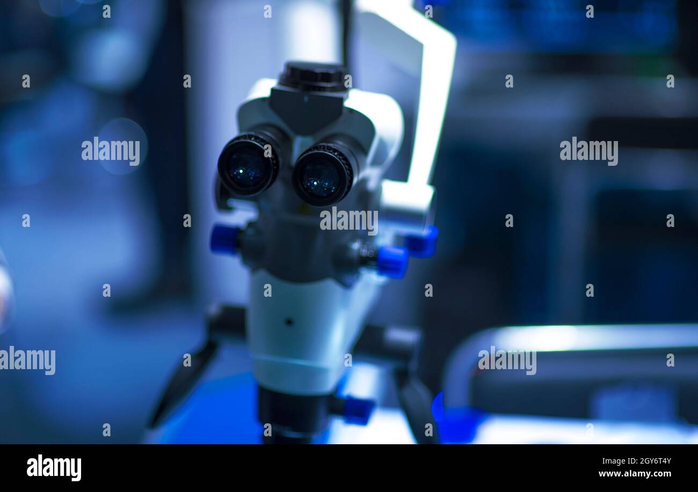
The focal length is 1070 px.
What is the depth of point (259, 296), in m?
0.885
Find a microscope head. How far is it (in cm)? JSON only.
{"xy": [314, 229], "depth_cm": 86.3}
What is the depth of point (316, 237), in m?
0.864
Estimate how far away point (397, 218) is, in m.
0.902
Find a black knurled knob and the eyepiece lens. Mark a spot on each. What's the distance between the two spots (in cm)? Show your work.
Black knurled knob: at (313, 76), depth: about 85.4 cm
Eyepiece lens: at (251, 161), depth: about 82.0 cm
Gap across the image: about 8.4 cm
Depth gap = 85.4 - 82.0 = 3.4 cm
Straight-line distance = sqrt(gap across the image^2 + depth gap^2) = sqrt(8.4^2 + 3.4^2) = 9.1 cm
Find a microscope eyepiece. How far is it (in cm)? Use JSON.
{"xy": [327, 171], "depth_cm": 81.1}
